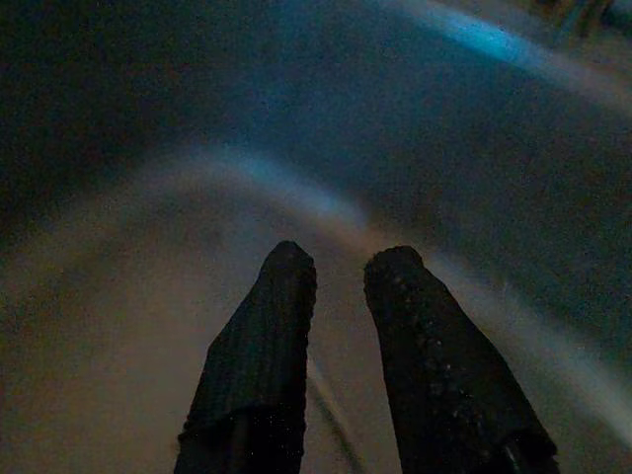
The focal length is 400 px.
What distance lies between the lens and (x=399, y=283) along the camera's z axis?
79 millimetres

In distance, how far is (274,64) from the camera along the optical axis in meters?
0.263

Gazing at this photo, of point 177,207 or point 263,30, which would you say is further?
point 177,207

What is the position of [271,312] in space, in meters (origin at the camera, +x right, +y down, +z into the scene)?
(-0.008, 0.015, 0.071)

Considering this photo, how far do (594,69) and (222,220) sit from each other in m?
0.260

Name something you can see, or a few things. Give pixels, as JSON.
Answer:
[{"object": "dim steel sink wall", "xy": [148, 148]}]

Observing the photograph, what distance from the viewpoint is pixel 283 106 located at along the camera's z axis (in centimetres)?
28.2

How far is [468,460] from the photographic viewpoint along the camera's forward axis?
5.4 cm

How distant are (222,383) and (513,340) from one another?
28.8 centimetres

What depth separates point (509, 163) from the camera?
243 mm

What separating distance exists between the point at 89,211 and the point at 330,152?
172mm

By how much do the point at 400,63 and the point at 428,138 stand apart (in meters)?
0.050

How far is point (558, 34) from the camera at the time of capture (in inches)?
8.92

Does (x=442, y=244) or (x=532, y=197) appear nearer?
(x=532, y=197)

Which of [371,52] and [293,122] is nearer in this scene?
[371,52]

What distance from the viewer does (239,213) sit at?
315 mm

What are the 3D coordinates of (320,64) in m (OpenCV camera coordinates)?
(0.004, -0.108, 0.256)

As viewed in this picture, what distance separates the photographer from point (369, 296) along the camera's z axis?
92 mm
